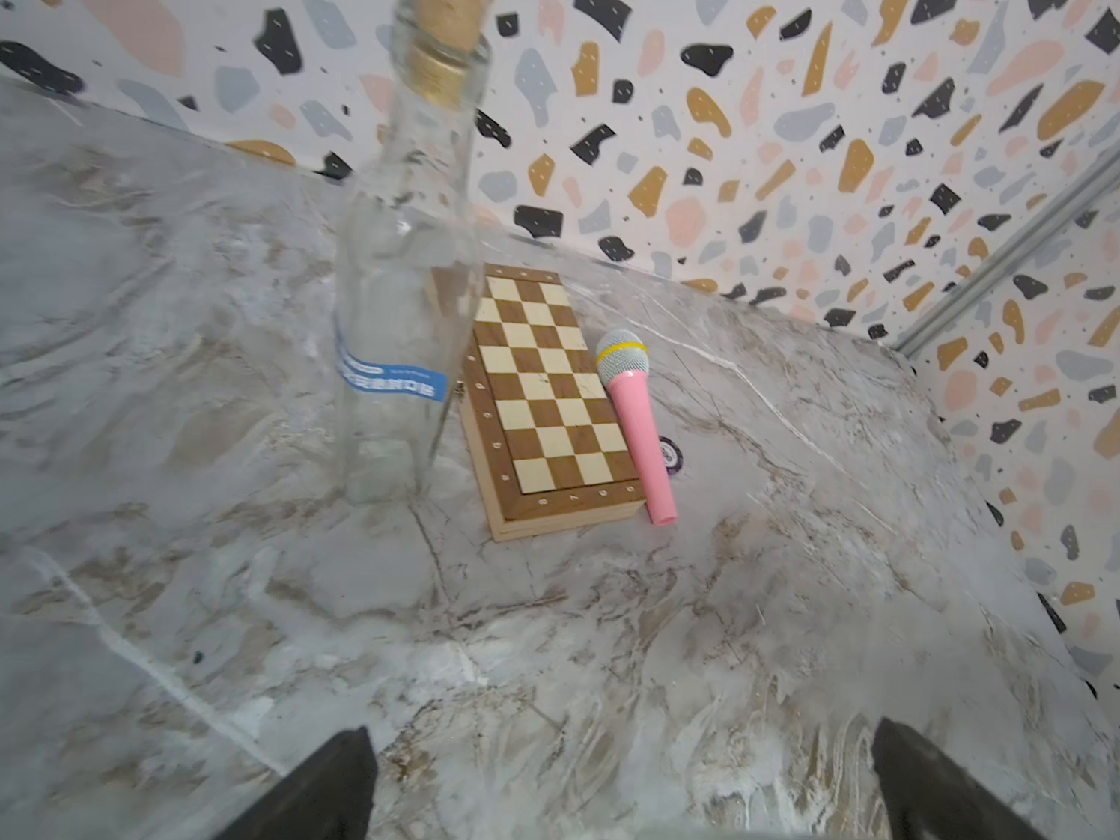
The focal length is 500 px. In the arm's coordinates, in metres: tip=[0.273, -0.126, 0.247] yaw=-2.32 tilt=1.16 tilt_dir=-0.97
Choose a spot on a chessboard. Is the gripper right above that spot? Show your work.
Chessboard: at (556, 472)
Spot straight below the gripper: (423, 826)
Error right in the image ≈ 0.043 m
Error up in the image ≈ 0.205 m
Image right, in the arm's axes = (cos(yaw), sin(yaw)) = (cos(-2.32), sin(-2.32)) = (-0.681, -0.732)
Image up, in the arm's axes = (-sin(yaw), cos(yaw)) = (0.732, -0.681)
Move = error right * image right + error up * image up = 0.043 * (-0.681, -0.732) + 0.205 * (0.732, -0.681) = (0.121, -0.171) m
Goal = tip + move = (0.273, -0.126) + (0.121, -0.171) = (0.394, -0.297) m
Length of the move = sqrt(0.121^2 + (-0.171)^2) = 0.209 m
Lined up (within 0.02 m)? 0.209 >= 0.02, so no
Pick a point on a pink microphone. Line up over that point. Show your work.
Pink microphone: at (621, 357)
Spot straight below the gripper: (423, 826)
Error right in the image ≈ 0.087 m
Error up in the image ≈ 0.328 m
Image right, in the arm's axes = (cos(yaw), sin(yaw)) = (cos(-2.32), sin(-2.32)) = (-0.681, -0.732)
Image up, in the arm's axes = (-sin(yaw), cos(yaw)) = (0.732, -0.681)
Move = error right * image right + error up * image up = 0.087 * (-0.681, -0.732) + 0.328 * (0.732, -0.681) = (0.181, -0.287) m
Goal = tip + move = (0.273, -0.126) + (0.181, -0.287) = (0.454, -0.413) m
Length of the move = sqrt(0.181^2 + (-0.287)^2) = 0.339 m
Lined up before moving (within 0.02 m)? 0.339 >= 0.02, so no
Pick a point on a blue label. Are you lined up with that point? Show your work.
Blue label: at (372, 379)
Spot straight below the gripper: (423, 826)
Error right in the image ≈ -0.080 m
Error up in the image ≈ 0.156 m
Image right, in the arm's axes = (cos(yaw), sin(yaw)) = (cos(-2.32), sin(-2.32)) = (-0.681, -0.732)
Image up, in the arm's axes = (-sin(yaw), cos(yaw)) = (0.732, -0.681)
Move = error right * image right + error up * image up = -0.080 * (-0.681, -0.732) + 0.156 * (0.732, -0.681) = (0.169, -0.048) m
Goal = tip + move = (0.273, -0.126) + (0.169, -0.048) = (0.442, -0.174) m
Length of the move = sqrt(0.169^2 + (-0.048)^2) = 0.176 m
Lined up (within 0.02 m)? 0.176 >= 0.02, so no
